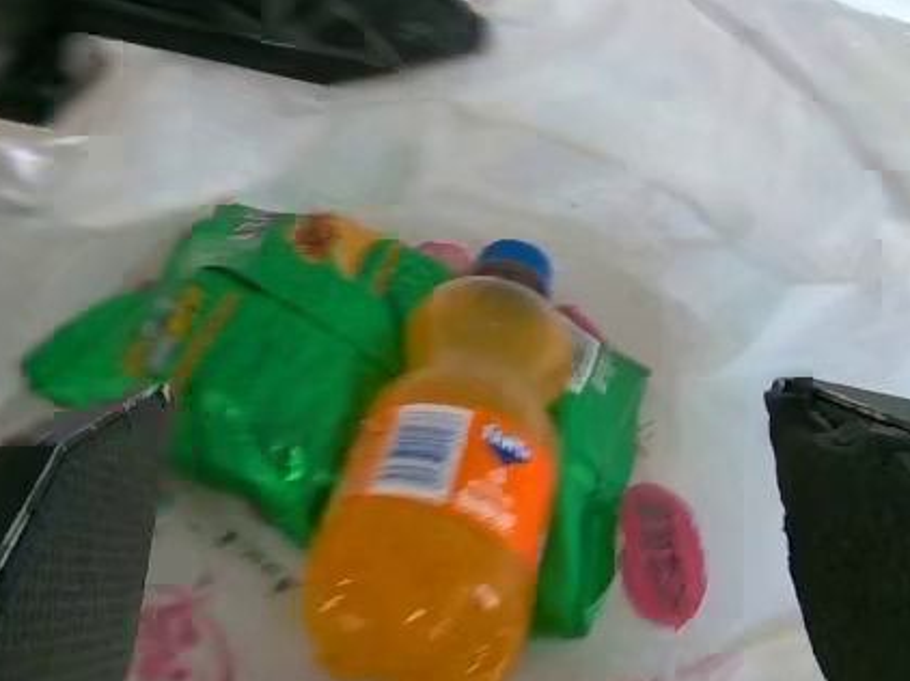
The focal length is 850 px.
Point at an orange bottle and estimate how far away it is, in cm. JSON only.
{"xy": [421, 580], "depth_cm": 19.6}
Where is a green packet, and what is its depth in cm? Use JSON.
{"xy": [272, 320], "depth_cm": 26.8}
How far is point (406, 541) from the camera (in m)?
0.200
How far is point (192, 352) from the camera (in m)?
0.258
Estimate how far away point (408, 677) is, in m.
0.202
